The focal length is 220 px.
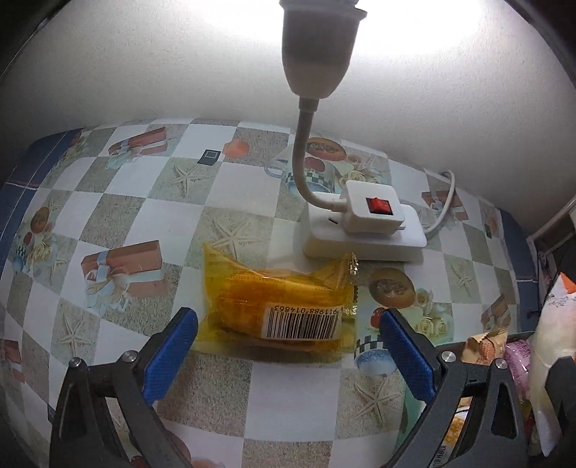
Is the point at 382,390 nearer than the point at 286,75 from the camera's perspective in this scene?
No

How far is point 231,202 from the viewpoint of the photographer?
0.195 m

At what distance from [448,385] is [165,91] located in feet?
1.220

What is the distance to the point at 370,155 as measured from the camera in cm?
25.1

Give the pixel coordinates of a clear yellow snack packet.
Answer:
(277,302)

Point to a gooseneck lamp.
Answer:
[317, 54]

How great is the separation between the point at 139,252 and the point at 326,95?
179 millimetres

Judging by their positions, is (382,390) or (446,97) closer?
(382,390)

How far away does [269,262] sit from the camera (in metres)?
0.175

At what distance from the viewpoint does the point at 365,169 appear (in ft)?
0.785

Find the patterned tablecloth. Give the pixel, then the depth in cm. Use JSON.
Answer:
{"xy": [223, 180], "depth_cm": 20.6}

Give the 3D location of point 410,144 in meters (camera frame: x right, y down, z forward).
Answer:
(0.173, -0.144, 0.250)

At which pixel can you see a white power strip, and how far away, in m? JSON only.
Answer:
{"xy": [367, 244], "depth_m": 0.167}

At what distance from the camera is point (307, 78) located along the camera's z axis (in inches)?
2.90

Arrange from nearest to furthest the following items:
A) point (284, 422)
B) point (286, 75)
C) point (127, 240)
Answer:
point (286, 75), point (284, 422), point (127, 240)

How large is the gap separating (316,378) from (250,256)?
107mm

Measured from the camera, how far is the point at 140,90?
198 millimetres

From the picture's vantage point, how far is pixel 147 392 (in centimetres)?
5.3

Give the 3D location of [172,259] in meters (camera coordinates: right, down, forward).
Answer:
(-0.093, 0.009, 0.162)

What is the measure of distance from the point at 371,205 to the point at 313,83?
97mm

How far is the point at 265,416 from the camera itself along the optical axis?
12.1 cm
